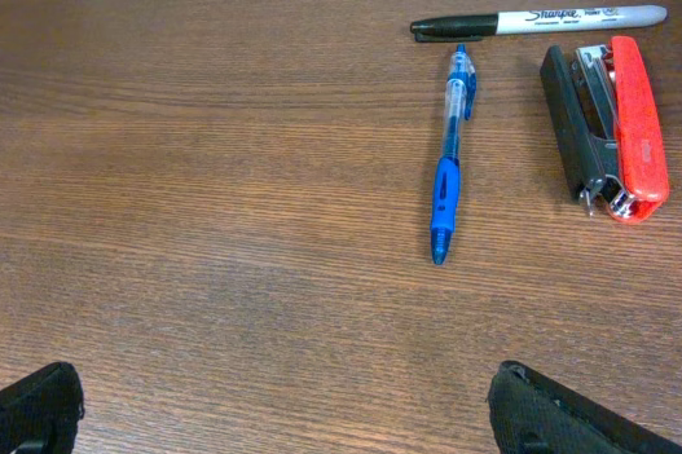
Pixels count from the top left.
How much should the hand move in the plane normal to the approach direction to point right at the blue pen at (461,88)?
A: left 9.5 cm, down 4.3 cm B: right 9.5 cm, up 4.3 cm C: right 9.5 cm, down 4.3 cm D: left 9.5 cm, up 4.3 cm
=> B
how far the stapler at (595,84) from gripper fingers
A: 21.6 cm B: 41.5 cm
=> A
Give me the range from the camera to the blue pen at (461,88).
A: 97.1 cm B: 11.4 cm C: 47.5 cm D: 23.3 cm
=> D
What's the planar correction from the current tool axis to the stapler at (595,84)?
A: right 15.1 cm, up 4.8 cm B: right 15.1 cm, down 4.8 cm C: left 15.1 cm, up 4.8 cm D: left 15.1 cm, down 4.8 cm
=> A
